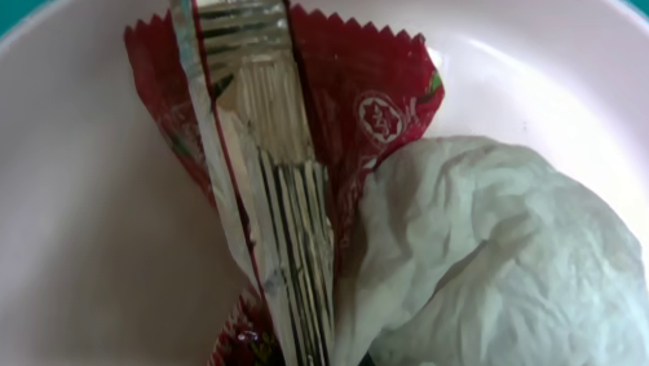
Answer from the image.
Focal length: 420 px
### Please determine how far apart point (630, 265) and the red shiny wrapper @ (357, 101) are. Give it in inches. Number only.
2.9

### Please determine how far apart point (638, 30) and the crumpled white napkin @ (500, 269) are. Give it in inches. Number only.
2.5

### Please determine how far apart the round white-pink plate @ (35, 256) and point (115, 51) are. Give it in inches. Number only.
2.1

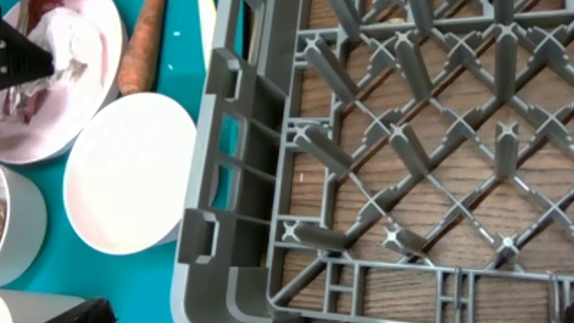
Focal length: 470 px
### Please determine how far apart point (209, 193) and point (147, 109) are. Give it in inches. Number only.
5.2

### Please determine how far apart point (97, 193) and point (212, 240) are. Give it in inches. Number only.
6.1

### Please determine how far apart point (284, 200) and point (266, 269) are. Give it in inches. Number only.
1.9

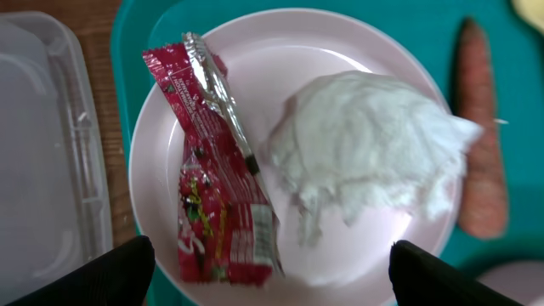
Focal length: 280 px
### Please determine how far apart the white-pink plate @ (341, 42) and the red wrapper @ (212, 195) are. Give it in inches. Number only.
4.5

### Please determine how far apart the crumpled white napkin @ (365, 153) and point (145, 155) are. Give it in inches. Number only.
4.8

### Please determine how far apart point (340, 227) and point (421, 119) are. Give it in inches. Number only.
3.2

